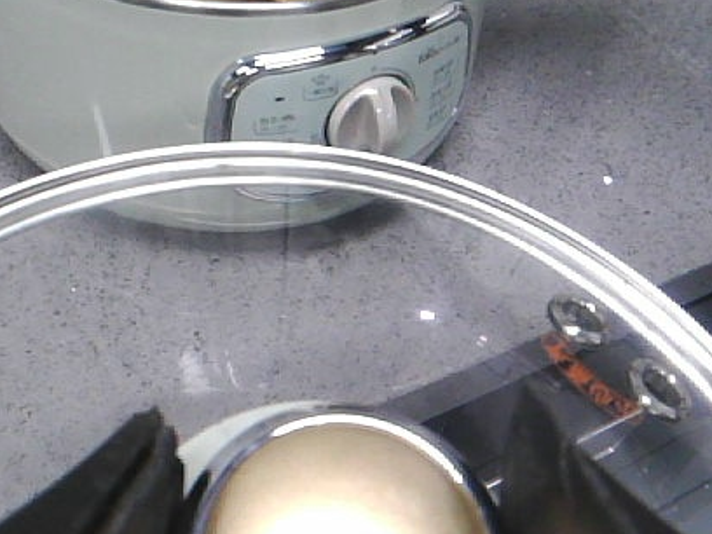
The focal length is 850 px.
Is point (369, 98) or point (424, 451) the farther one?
point (369, 98)

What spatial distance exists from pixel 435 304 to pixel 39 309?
0.573 feet

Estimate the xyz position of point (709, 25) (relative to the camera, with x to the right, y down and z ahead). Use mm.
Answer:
(228, -156, 558)

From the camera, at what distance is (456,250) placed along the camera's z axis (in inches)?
15.05

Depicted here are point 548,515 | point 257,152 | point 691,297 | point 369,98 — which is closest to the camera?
point 548,515

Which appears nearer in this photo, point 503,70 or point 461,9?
point 461,9

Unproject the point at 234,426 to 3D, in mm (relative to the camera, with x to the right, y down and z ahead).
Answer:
(-17, 22, 117)

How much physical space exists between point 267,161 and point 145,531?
0.126 metres

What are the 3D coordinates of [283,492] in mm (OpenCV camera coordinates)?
(-9, 28, 104)

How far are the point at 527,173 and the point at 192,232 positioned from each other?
0.590ft

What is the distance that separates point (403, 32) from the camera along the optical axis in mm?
330

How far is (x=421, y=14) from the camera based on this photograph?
33.3 centimetres

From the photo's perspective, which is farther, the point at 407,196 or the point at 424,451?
the point at 407,196

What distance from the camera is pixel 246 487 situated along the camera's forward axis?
0.104 metres

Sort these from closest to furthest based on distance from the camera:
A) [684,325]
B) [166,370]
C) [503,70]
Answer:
[684,325] < [166,370] < [503,70]

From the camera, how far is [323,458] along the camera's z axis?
107mm

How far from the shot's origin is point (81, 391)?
1.170 ft

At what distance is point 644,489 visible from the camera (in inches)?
9.10

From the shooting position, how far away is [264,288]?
392 millimetres

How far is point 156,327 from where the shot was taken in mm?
377

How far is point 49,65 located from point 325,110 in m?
0.107

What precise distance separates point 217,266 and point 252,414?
11.24 inches

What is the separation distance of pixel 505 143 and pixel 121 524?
0.405 metres
